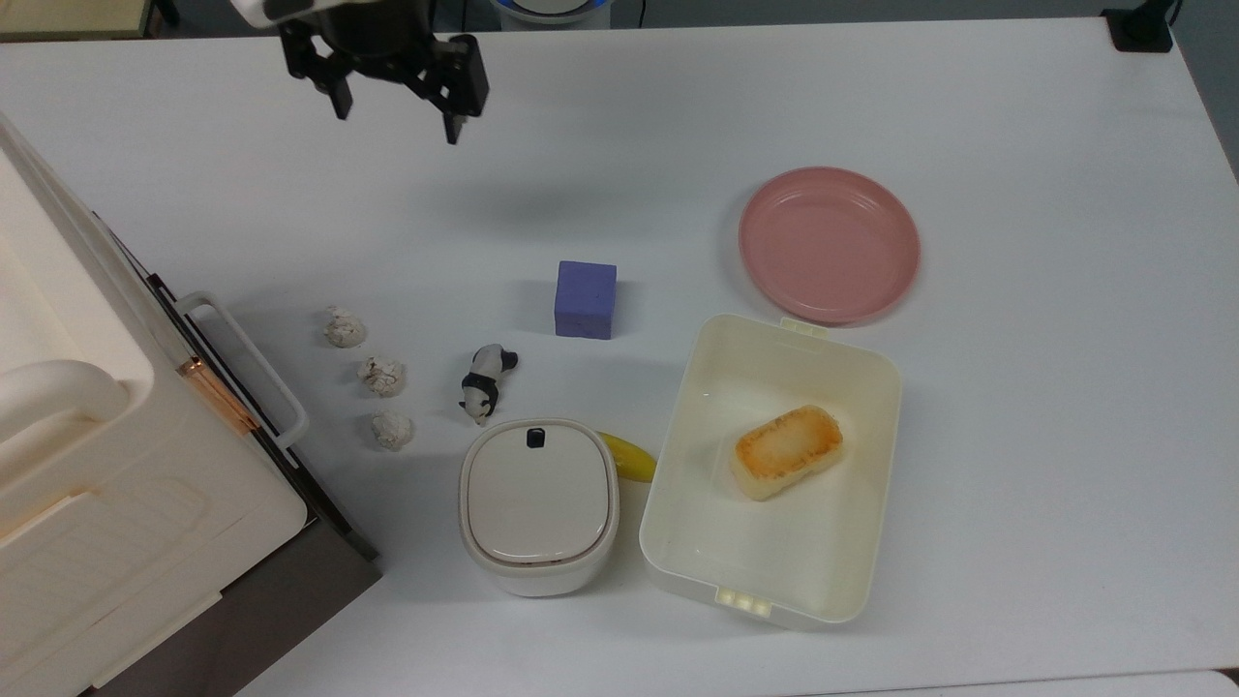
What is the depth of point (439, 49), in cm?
62.7
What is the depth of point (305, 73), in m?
0.67
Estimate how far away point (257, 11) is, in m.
0.52
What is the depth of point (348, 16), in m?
0.56
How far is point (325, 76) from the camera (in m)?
0.67
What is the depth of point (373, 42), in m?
0.59
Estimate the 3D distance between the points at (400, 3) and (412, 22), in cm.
2.3
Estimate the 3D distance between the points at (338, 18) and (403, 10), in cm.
4.3
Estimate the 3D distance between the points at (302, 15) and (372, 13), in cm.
9.8
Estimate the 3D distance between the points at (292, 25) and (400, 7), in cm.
10.4
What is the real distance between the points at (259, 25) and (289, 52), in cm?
12.9
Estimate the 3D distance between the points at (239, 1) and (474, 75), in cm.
17.7
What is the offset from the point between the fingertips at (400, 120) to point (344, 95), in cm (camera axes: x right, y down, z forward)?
-4.1, -1.6, -1.8
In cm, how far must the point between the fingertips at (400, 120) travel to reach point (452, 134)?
5.2
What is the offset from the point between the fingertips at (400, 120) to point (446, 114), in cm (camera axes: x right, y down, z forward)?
4.6, 0.5, -3.8
